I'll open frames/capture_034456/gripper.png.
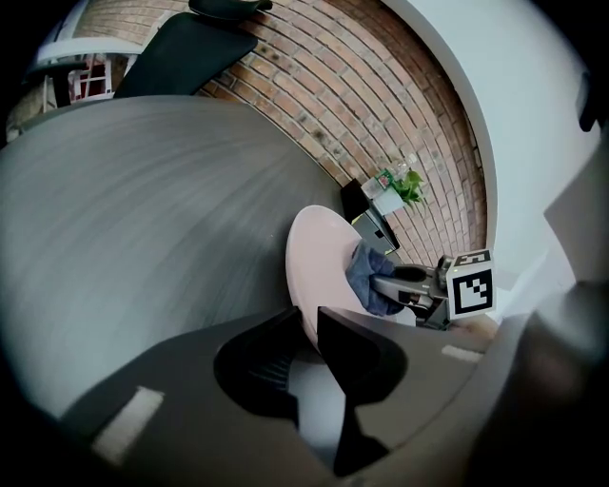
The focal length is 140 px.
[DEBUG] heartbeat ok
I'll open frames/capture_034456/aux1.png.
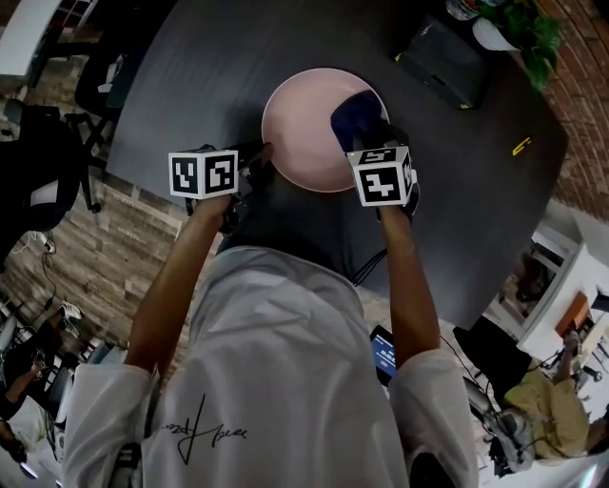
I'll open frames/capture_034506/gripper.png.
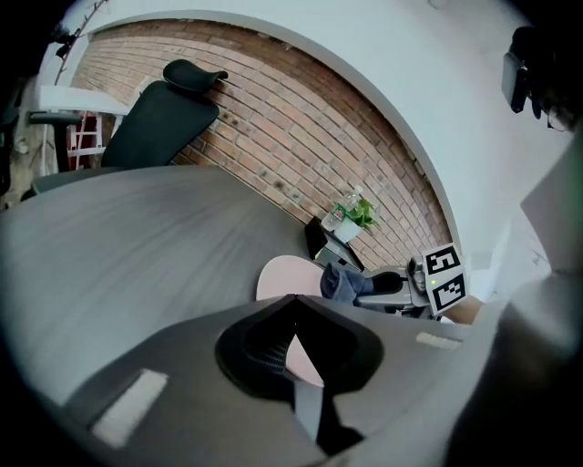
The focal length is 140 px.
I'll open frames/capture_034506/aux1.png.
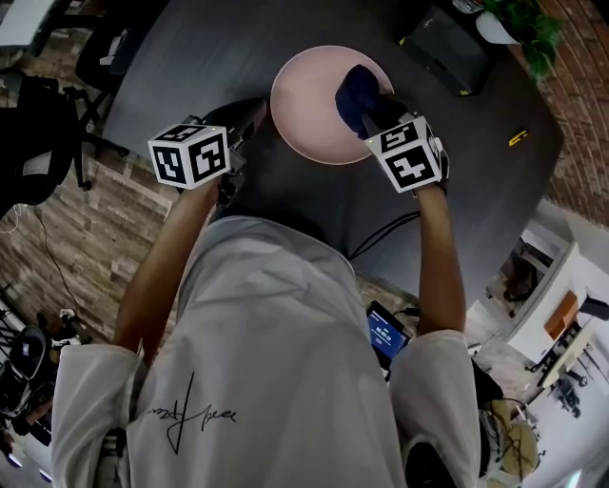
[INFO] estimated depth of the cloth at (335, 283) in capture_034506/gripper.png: 227 mm.
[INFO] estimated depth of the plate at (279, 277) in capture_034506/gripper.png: 254 mm.
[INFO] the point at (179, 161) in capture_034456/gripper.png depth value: 120 mm.
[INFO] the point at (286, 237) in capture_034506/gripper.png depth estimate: 449 mm.
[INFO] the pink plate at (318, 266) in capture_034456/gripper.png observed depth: 185 mm.
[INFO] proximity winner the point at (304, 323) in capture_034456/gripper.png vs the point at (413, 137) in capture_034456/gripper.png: The point at (304, 323) in capture_034456/gripper.png.
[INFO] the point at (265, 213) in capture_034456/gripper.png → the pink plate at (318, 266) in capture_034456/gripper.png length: 97 mm.
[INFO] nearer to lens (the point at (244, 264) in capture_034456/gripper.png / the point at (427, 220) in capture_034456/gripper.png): The point at (244, 264) in capture_034456/gripper.png.
